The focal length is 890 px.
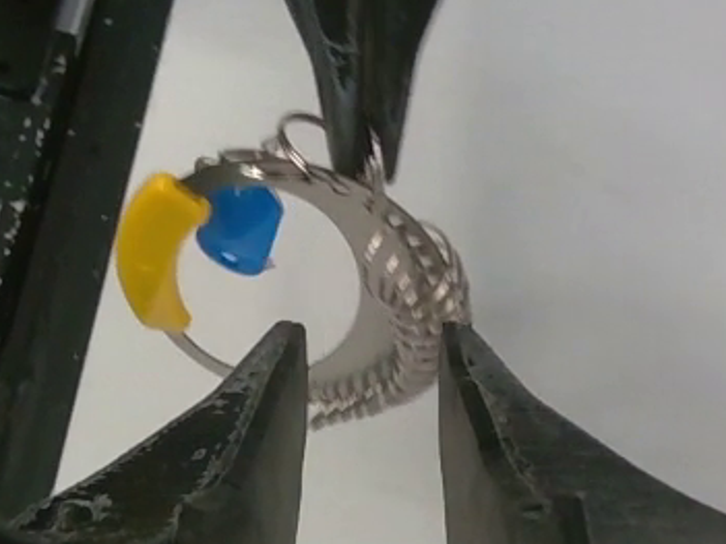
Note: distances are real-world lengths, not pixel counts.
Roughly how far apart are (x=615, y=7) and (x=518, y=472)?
511mm

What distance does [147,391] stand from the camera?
0.379 m

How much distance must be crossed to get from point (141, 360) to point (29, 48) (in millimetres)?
158

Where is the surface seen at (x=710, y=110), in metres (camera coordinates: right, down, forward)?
(0.212, -0.098, 0.532)

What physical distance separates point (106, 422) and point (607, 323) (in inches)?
9.79

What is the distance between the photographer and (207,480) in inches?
3.31

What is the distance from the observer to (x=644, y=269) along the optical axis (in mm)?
475

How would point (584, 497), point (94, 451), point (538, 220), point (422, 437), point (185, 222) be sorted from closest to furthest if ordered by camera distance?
point (584, 497)
point (185, 222)
point (94, 451)
point (422, 437)
point (538, 220)

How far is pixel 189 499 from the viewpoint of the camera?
0.079 metres

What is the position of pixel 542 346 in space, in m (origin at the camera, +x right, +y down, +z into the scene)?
(0.089, 0.037, 0.440)

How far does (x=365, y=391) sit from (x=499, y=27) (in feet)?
1.042

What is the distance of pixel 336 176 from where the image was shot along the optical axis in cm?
19.5

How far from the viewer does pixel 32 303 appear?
38.8 centimetres

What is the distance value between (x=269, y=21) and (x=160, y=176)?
0.270 meters

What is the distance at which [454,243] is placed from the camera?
0.449 metres

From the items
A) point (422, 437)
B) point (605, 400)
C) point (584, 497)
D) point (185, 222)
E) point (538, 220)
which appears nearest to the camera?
point (584, 497)

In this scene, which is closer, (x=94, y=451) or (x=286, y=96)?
(x=94, y=451)

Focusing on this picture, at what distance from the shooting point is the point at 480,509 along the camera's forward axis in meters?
0.094

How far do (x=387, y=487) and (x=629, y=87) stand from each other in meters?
0.281

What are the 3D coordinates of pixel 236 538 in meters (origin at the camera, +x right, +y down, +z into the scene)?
(-0.010, 0.022, 0.075)

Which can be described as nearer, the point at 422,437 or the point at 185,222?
the point at 185,222

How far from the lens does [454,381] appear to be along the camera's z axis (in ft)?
0.385

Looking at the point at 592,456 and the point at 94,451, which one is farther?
the point at 94,451
